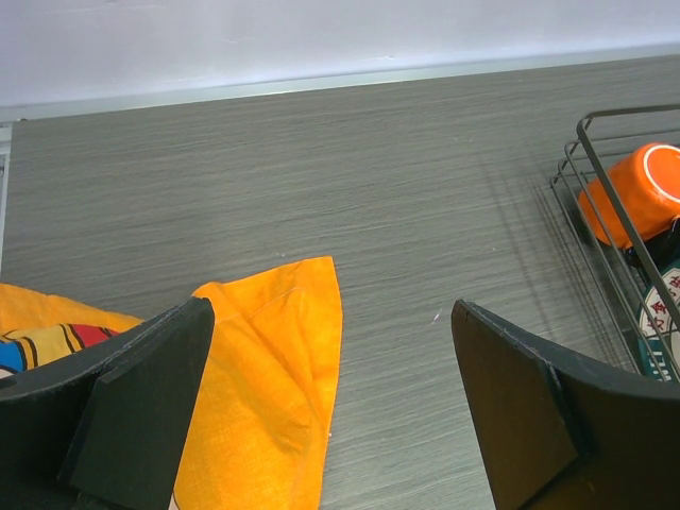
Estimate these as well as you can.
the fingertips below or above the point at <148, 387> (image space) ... above
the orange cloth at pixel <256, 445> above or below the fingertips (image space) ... below
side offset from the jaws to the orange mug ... right 30.2 centimetres
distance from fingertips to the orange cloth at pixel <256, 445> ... 18.2 centimetres
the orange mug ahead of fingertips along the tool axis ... 23.1 centimetres
